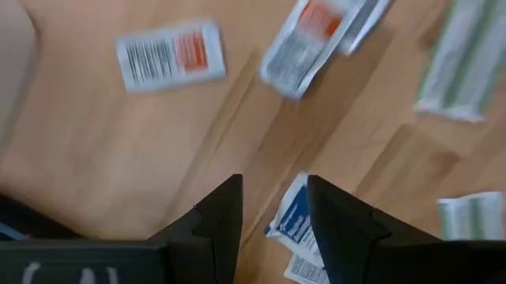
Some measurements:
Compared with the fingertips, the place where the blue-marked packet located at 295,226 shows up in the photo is lower.
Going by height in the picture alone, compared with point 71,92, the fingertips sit lower.
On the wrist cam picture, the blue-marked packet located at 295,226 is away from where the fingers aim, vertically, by 2.3 inches down.
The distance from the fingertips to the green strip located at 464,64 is 5.6 inches.
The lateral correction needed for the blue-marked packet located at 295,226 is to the right.
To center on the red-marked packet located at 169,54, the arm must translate left.
